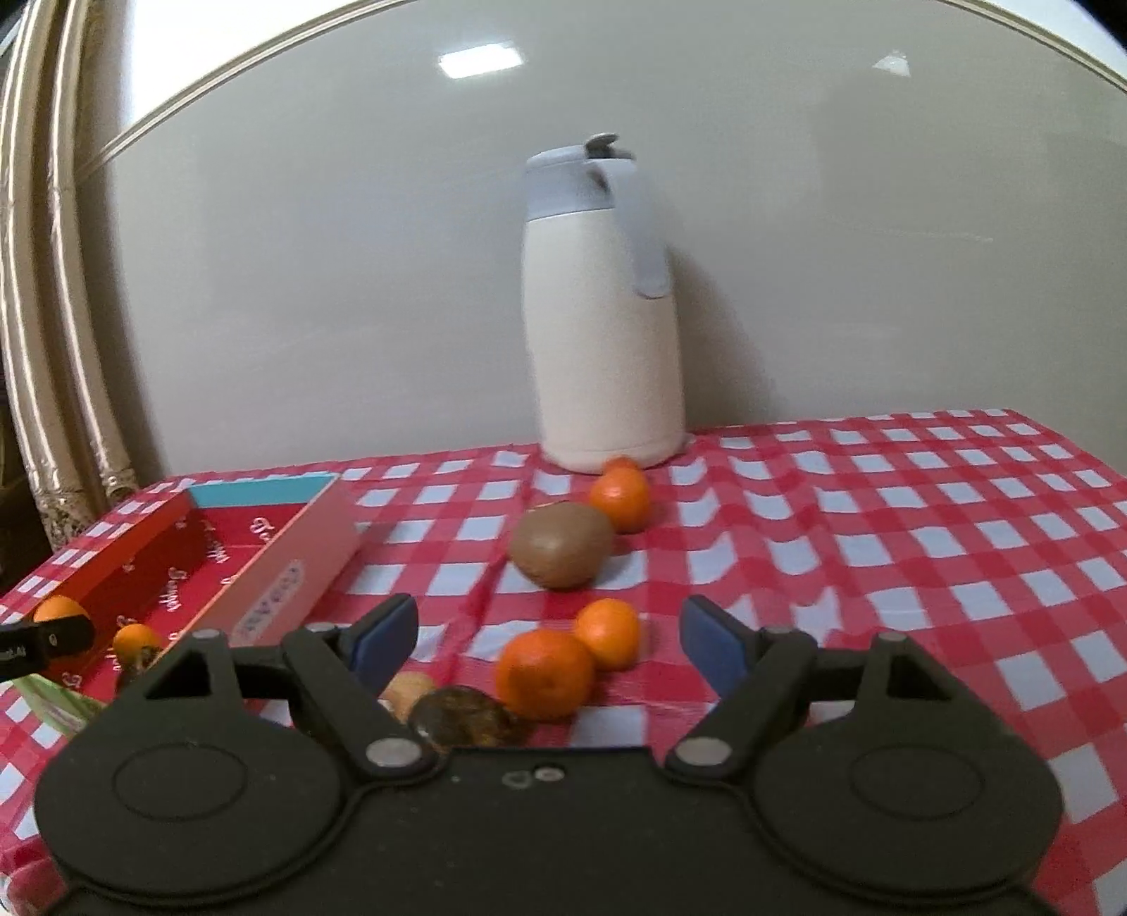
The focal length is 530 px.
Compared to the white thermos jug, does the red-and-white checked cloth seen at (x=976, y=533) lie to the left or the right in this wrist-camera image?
right
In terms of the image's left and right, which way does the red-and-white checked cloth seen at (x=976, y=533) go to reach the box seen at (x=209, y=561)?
left
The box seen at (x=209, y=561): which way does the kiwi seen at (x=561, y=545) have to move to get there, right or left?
left
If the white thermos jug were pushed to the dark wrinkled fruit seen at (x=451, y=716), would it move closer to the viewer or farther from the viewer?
closer
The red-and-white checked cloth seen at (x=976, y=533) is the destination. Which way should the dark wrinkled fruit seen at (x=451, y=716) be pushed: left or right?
right
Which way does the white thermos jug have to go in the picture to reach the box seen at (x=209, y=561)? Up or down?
down
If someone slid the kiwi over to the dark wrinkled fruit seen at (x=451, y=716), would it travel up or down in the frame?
down
